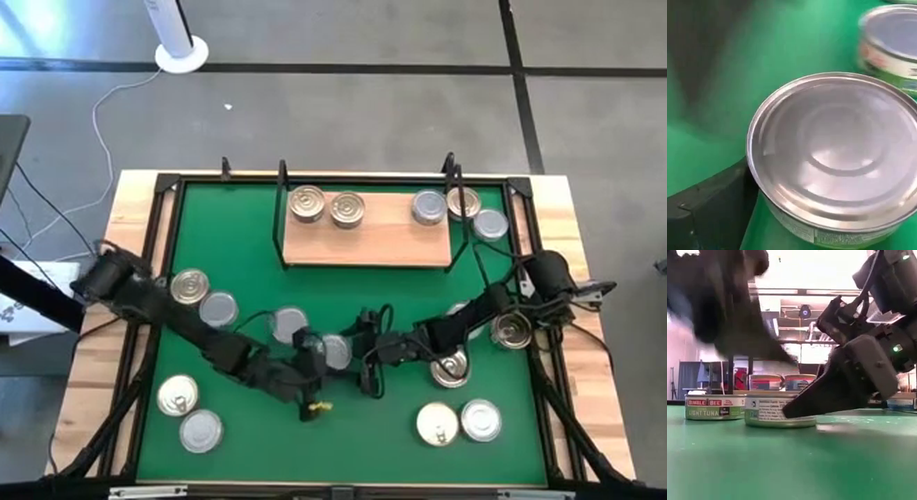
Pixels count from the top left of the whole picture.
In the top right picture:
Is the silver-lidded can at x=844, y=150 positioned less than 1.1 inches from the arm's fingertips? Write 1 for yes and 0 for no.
1
